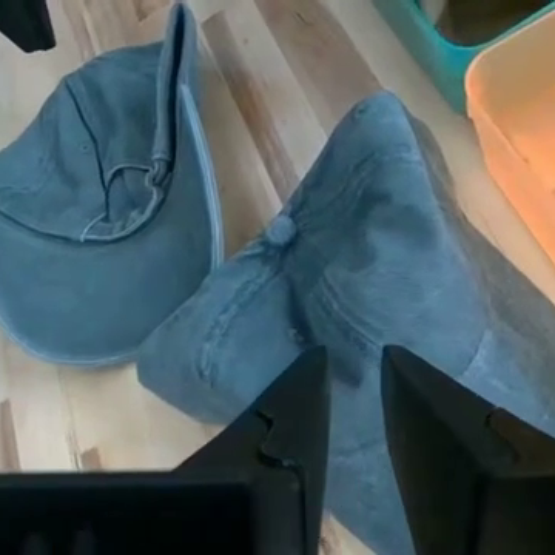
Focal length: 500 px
> What move in the plane at right angles to the fingers makes the tool tip face the teal bin at (444,59) head-on? Answer in centimeters. Answer in a sentence.
Go 5.2 cm to the right and 7.0 cm up.
> In this picture, the denim hat at (91,202) is left of the gripper or right? Answer in a sentence.
The answer is left.
> How far is the fingertip position from the grey hat at (369,272)? Answer in centimeters. Tell me briefly.
9.3 cm from the fingertips.
> The denim hat at (91,202): still ahead of the fingertips after they advance 10 cm in the direction they face? Yes or no?
Yes.
